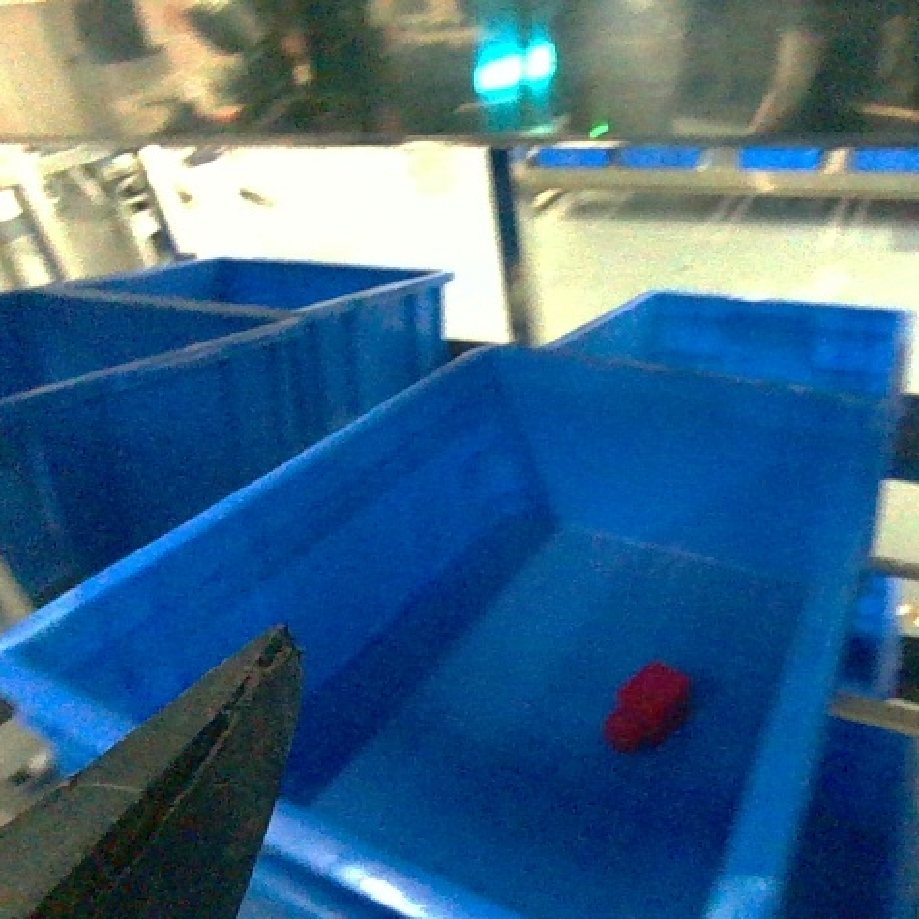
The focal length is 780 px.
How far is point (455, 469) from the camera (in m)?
0.624
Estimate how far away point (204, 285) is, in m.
1.272
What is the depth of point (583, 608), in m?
0.601
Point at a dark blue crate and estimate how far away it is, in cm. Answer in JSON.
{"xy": [546, 523], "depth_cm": 69.8}
